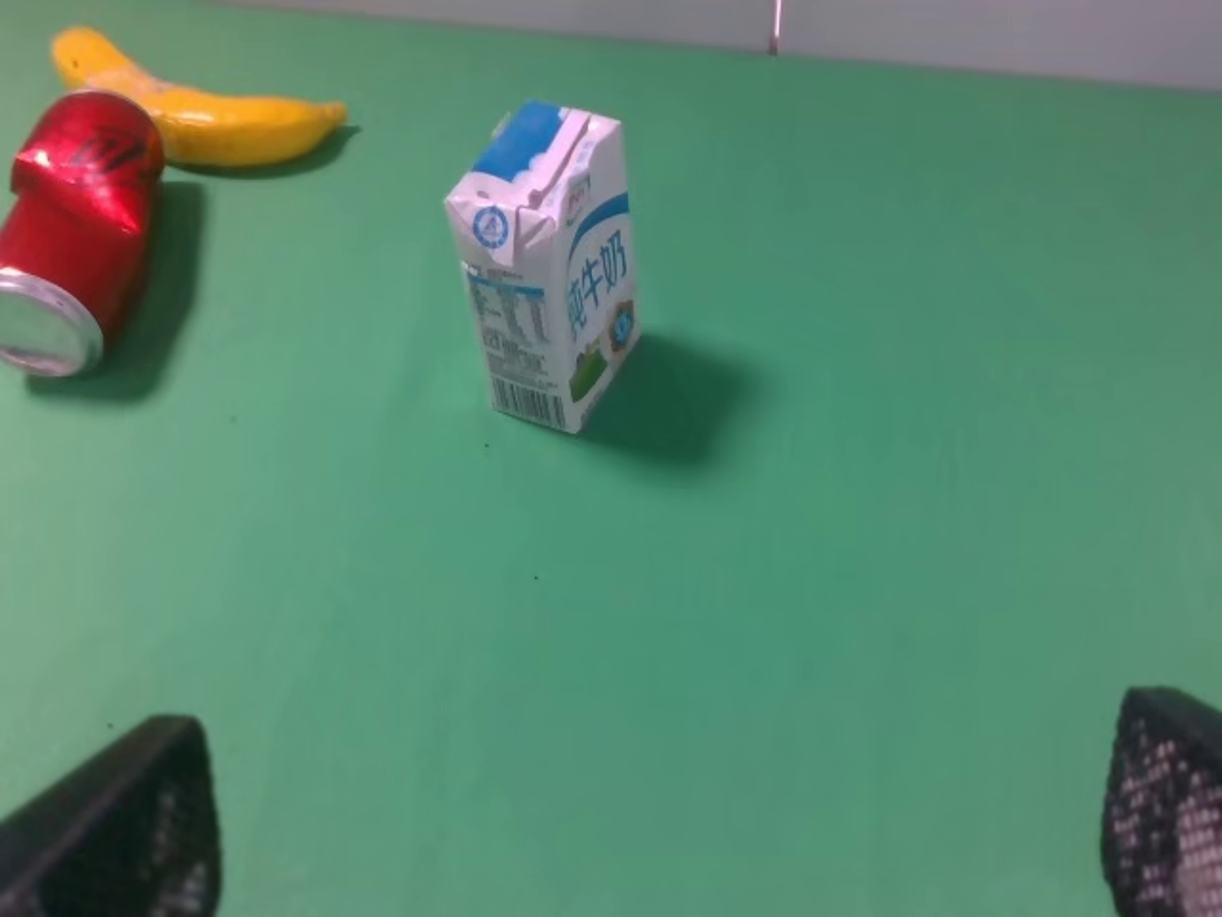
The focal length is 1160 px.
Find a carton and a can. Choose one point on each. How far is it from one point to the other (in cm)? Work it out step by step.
Carton: at (537, 211), depth ≈ 40.6 cm
Can: at (86, 170), depth ≈ 51.2 cm
Difference across the image ≈ 20.7 cm
Depth difference = 51.2 − 40.6 = 10.6 cm
Straight-line distance = √(difference across the image² + depth difference²) = √(20.7² + 10.6²) = 23.3 cm
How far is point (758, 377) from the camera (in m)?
0.505
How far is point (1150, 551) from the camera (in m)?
0.444
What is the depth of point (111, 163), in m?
0.521
